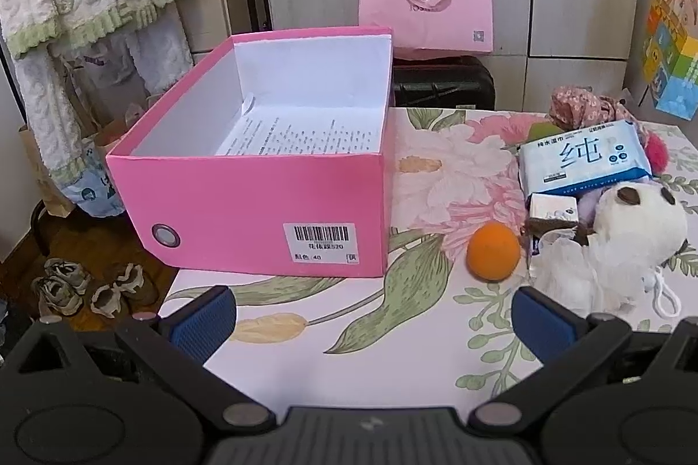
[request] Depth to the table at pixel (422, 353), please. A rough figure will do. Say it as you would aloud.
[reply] two hundred sixty-two millimetres
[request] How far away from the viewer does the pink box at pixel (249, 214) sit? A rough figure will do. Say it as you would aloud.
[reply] two hundred eighty-one millimetres
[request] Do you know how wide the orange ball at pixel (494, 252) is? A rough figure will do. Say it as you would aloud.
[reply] forty millimetres
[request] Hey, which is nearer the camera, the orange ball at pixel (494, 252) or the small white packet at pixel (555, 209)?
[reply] the orange ball
